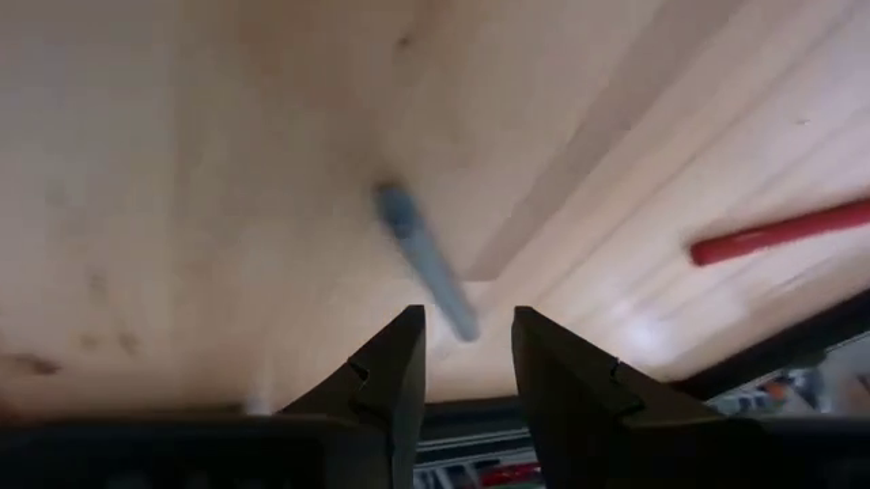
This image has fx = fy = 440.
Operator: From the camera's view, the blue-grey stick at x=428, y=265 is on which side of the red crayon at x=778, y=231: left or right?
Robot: Left.
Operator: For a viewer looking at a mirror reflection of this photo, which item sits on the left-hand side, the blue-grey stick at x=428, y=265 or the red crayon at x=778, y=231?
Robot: The red crayon.
